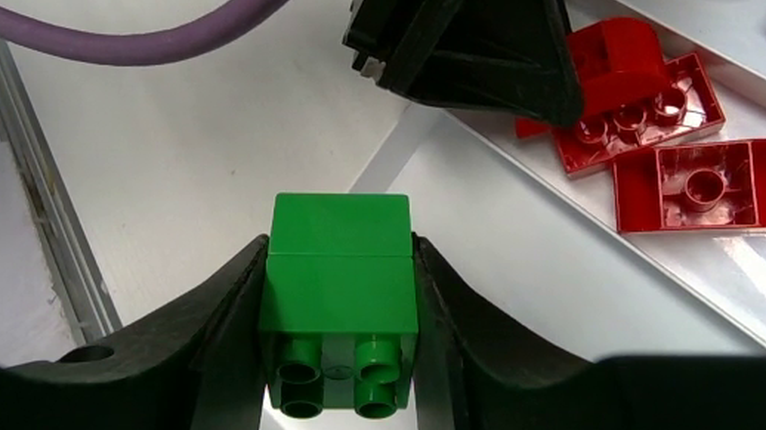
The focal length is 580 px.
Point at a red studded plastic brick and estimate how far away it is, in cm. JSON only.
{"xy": [738, 185], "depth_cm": 20.7}
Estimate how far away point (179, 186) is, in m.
0.386
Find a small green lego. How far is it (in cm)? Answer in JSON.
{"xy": [340, 306], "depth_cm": 11.6}
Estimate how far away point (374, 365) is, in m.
0.117
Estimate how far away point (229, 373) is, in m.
0.093
